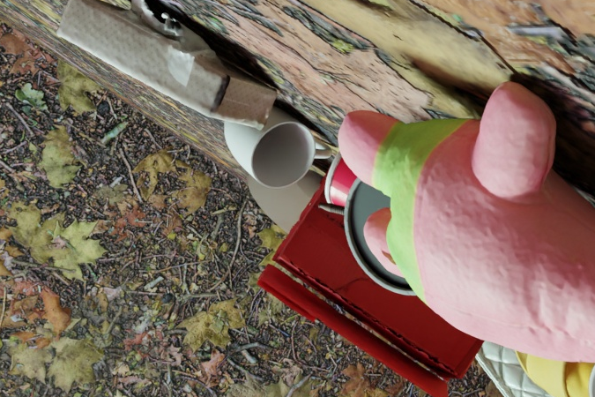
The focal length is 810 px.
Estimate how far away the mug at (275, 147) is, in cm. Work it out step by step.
Edges: (226, 121), (283, 187)
Real span ≈ 8.9 cm
Apparent span = √((283 − 226)² + (187 − 121)²) = 87 px
Depth = focal length × real span ÷ apparent span = 810 × 8.9 ÷ 87 = 82.9 cm
